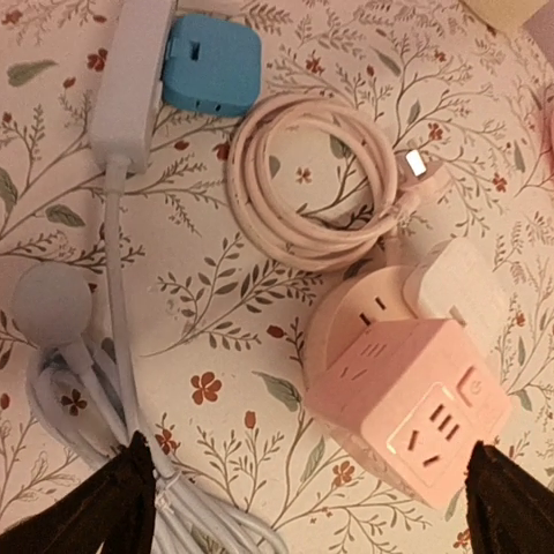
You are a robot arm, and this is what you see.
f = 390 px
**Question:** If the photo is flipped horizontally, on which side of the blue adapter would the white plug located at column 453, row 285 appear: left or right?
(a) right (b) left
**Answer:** (b)

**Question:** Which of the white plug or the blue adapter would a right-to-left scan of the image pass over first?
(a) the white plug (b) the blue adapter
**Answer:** (a)

